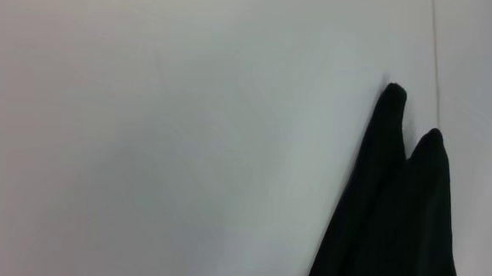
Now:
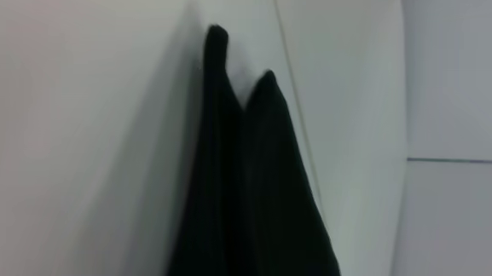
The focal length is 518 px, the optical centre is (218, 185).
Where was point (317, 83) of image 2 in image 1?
[457, 145]
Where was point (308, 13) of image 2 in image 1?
[458, 78]
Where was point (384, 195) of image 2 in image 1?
[490, 265]
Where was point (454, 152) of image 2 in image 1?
out of view
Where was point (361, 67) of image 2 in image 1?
[488, 133]
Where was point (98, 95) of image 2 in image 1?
[327, 139]
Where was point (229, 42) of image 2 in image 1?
[406, 100]
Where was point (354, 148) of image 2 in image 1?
[474, 212]
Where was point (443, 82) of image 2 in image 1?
out of view
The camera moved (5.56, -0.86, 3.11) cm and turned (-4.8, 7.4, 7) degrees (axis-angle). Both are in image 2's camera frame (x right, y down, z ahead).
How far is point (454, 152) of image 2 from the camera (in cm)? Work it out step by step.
In image 1: out of view, so can't triangulate
Depth ≈ 111.6 cm
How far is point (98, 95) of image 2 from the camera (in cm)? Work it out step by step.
In image 1: (327, 139)
Lens distortion: small
With the camera's turn undone = (327, 139) rotated by (4.8, -7.4, -7) degrees = (251, 87)
Disparity in x = 251 - 98 = 153 px
Pixels from centre = 251 - 218 = 33 px
Depth = (focal length × move right - pixels from centre × move ahead) / disparity = (518 × 5.56 - 33 × 3.11) / 153 = (2880.08 - 102.63) / 153 = 2777.45 / 153 = 18.2 cm
